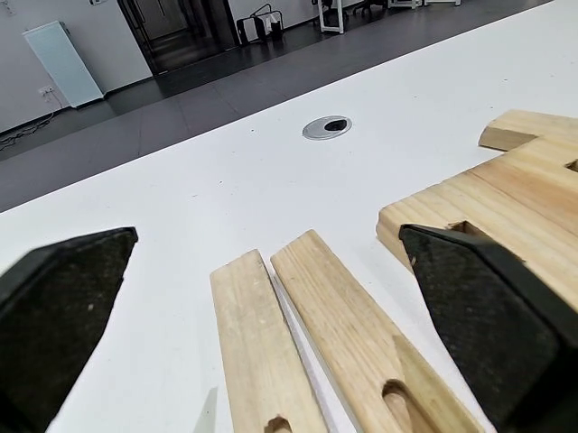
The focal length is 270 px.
What's the range from the camera to the point at (77,365)?

About 0.069 metres.

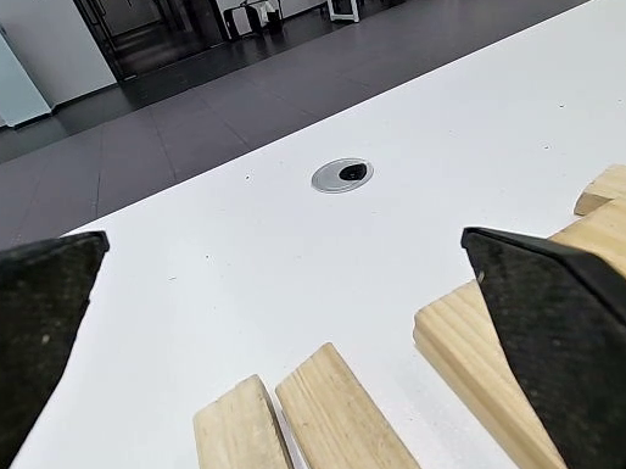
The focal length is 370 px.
What's the range from the camera to the point at (469,246)?

About 0.093 metres.

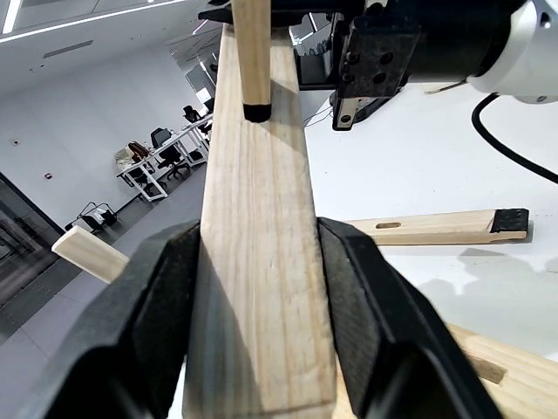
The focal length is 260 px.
What's the range from the camera to the point at (228,260)?

About 0.084 metres.

